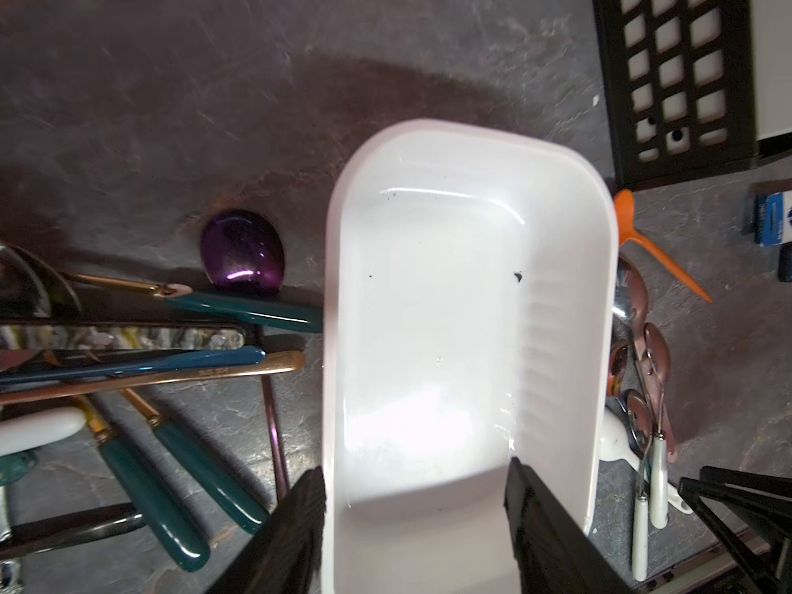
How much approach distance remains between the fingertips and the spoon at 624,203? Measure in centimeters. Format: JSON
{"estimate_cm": 20.5}
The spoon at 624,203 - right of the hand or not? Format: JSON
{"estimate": true}
